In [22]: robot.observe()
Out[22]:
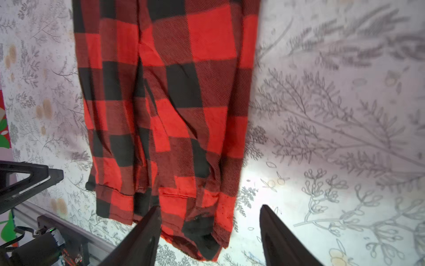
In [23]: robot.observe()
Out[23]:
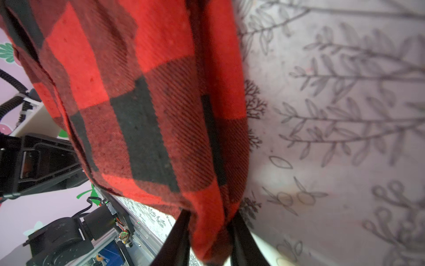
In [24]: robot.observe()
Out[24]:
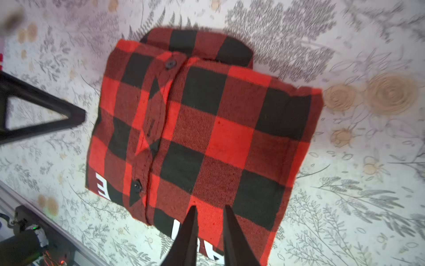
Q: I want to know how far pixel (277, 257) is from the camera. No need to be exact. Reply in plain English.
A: The distance from the camera to pixel (277, 257) is 7 inches.
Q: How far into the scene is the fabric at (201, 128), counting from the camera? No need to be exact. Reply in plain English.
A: From the viewpoint of this photo, the fabric at (201, 128) is 6 inches away.
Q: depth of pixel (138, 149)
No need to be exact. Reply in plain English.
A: The camera sees pixel (138, 149) at a depth of 7 inches.
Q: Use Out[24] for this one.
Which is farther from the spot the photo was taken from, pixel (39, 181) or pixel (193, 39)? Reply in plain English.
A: Of pixel (39, 181) and pixel (193, 39), the camera is farther from pixel (39, 181).
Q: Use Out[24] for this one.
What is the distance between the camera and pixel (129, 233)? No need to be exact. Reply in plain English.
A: The distance between the lens and pixel (129, 233) is 10 inches.
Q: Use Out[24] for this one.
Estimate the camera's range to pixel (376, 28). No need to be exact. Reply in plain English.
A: The camera is separated from pixel (376, 28) by 6 inches.
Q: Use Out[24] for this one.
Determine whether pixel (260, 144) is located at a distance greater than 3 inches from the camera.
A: Yes.
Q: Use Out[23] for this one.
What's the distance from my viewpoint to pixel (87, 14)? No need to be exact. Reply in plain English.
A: Pixel (87, 14) sits 3 inches from the camera.
